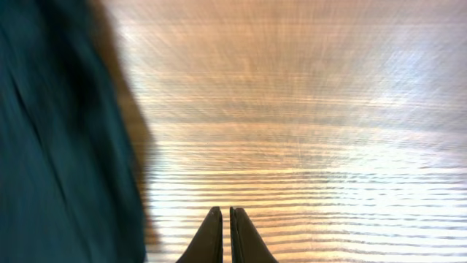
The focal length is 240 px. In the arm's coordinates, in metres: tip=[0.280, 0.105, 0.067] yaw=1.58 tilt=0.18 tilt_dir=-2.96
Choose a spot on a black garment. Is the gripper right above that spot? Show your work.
Black garment: at (71, 216)
Where the gripper would land: (234, 153)
Offset right in the picture ≈ -0.123 m
Offset up in the picture ≈ -0.052 m
Picture right, in the arm's axes = (cos(yaw), sin(yaw)) = (cos(1.58), sin(1.58)) = (-0.009, 1.000)
Picture up, in the arm's axes = (-sin(yaw), cos(yaw)) = (-1.000, -0.009)
Move = offset right × picture right + offset up × picture up = -0.123 × (-0.009, 1.000) + (-0.052) × (-1.000, -0.009) = (0.053, -0.123) m
Target = tip + move = (0.280, 0.105) + (0.053, -0.123) = (0.333, -0.018) m
Distance to move = √(0.053² + (-0.123)²) = 0.134 m
Lined up (within 0.02 m)? 0.134 ≥ 0.02, so no
